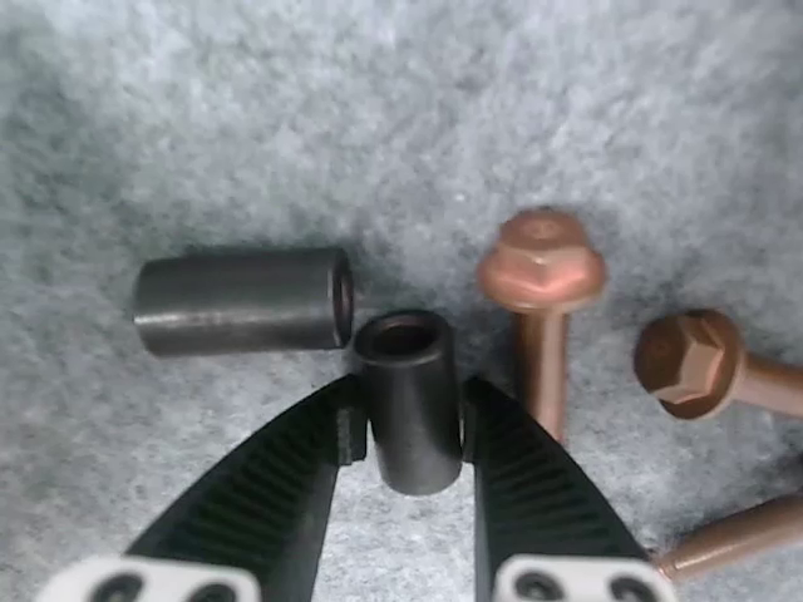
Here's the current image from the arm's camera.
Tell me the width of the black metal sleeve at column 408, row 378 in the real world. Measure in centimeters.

About 1.7 centimeters, judging by the image.

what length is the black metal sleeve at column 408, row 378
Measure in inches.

It comes to about 1.4 inches.

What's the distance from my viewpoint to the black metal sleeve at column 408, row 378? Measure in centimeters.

It's about 9.4 centimeters away.

